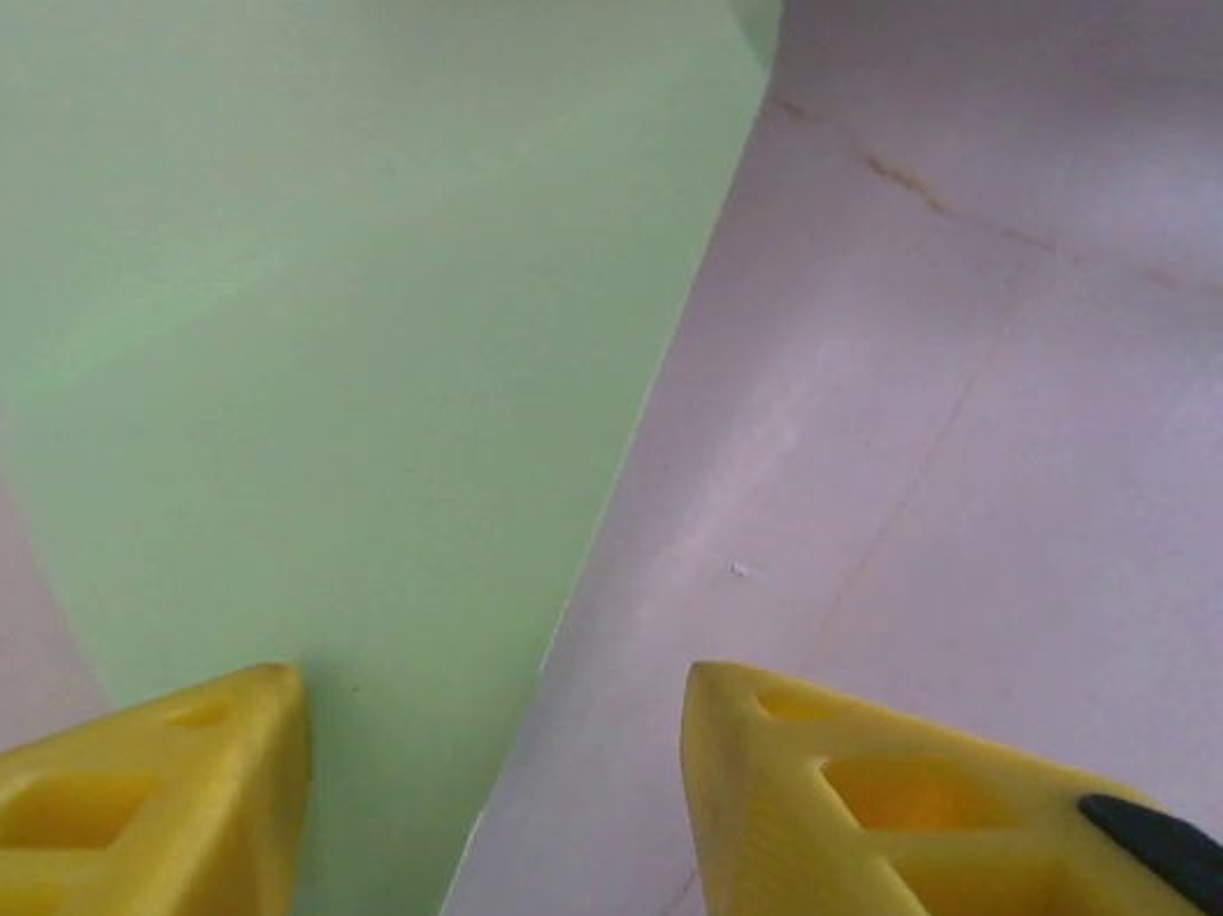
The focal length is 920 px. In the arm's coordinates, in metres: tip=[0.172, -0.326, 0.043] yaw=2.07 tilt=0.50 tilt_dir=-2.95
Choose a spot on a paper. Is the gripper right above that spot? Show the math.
Paper: pixel (340, 233)
Spot straight below the gripper: (465, 648)
Offset right in the picture ≈ -0.015 m
Offset up in the picture ≈ 0.054 m
Picture right, in the arm's axes = (cos(yaw), sin(yaw)) = (cos(2.07), sin(2.07)) = (-0.479, 0.878)
Picture up, in the arm's axes = (-sin(yaw), cos(yaw)) = (-0.878, -0.479)
Move = offset right × picture right + offset up × picture up = -0.015 × (-0.479, 0.878) + 0.054 × (-0.878, -0.479) = (-0.040, -0.039) m
Goal = tip + move = (0.172, -0.326) + (-0.040, -0.039) = (0.132, -0.365) m
Distance to move = √((-0.040)² + (-0.039)²) = 0.056 m
Lined up (within 0.02 m)? 0.056 ≥ 0.02, so no
